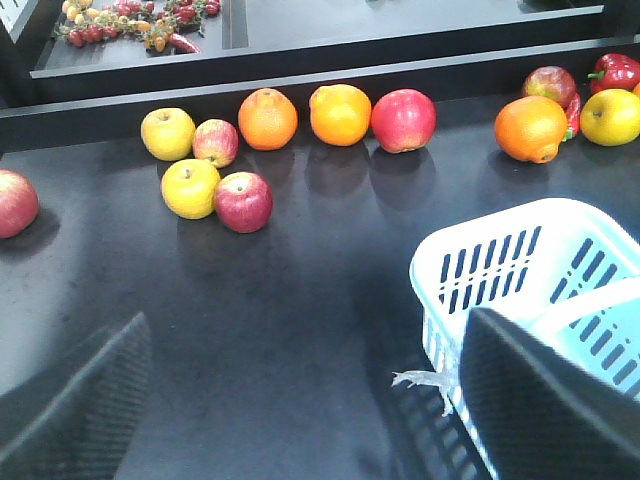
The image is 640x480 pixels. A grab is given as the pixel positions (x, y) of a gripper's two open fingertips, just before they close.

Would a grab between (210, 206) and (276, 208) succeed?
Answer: Yes

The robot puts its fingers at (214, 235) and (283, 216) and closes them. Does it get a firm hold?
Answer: No

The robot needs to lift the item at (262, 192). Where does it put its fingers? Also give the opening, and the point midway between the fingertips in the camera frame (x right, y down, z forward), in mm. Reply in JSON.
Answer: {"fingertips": [[210, 211], [278, 197]], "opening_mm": 90, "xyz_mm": [-81, -21, 652]}

